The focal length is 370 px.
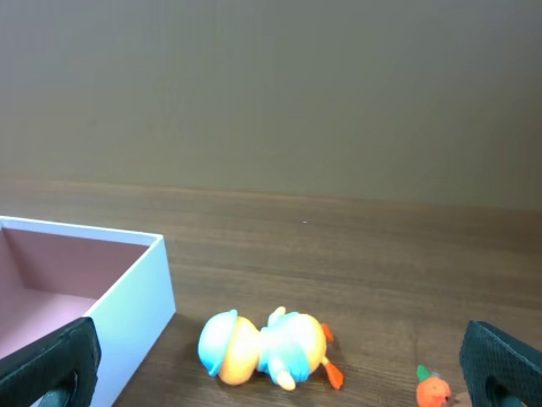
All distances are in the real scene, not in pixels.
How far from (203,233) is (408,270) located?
0.281 metres

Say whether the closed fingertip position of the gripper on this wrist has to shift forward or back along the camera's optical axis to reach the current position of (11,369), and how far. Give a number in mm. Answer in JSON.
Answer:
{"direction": "back", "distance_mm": 27}

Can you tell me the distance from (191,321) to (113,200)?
349 mm

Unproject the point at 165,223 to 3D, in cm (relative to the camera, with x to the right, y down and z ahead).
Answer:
(-15.9, 3.0, 56.0)

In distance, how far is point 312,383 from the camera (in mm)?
302

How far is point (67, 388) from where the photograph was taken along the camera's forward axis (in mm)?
84

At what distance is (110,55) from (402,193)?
0.528m

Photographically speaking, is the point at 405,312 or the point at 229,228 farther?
the point at 229,228

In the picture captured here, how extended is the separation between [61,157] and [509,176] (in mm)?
784

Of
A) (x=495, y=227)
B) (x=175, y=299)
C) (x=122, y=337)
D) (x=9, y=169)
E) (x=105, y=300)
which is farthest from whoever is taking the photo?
(x=9, y=169)

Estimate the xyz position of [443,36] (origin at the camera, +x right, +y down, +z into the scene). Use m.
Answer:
(0.236, -0.228, 0.490)

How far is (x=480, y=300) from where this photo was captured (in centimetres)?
38.8

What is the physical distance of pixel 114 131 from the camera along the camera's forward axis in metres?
0.656

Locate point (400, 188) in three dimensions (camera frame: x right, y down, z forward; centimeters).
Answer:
(21.4, -2.5, 59.7)

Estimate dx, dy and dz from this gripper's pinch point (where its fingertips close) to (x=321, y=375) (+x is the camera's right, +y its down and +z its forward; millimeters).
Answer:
(40, 111, 213)

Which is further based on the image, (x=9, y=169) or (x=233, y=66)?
(x=9, y=169)

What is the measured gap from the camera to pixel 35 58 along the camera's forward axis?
0.625 m

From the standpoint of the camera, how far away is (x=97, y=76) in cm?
61.7

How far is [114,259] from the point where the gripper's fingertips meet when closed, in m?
0.313

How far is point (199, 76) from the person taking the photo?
583 mm

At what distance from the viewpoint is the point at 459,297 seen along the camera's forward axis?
0.392 m

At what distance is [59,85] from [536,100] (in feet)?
2.479

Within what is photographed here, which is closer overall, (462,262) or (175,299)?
(175,299)

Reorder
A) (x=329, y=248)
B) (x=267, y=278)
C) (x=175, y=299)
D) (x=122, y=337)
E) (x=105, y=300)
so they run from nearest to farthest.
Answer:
(x=105, y=300)
(x=122, y=337)
(x=175, y=299)
(x=267, y=278)
(x=329, y=248)

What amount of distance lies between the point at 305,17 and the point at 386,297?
15.49 inches

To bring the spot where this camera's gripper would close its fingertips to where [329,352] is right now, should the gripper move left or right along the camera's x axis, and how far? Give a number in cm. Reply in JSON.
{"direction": "right", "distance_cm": 5.0}

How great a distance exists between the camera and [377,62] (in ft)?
1.714
